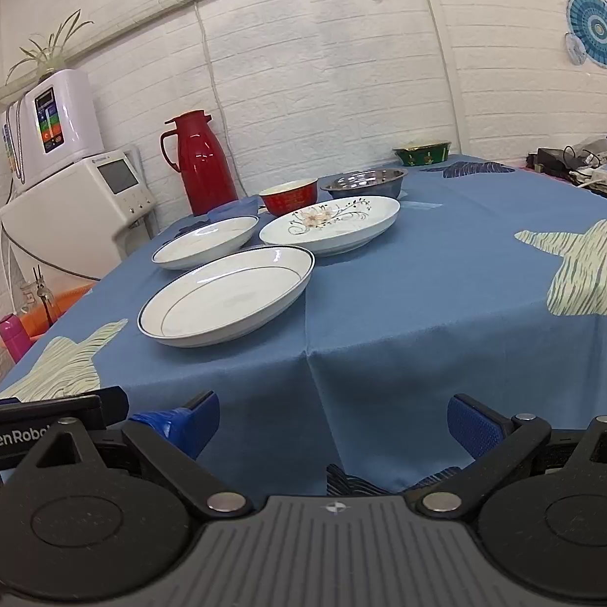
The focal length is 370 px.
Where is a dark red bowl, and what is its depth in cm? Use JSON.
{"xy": [300, 193], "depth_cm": 59.1}
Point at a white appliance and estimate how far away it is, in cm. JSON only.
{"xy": [79, 220], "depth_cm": 79.1}
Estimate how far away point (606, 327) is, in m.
0.247
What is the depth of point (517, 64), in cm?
88.6
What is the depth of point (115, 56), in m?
0.790
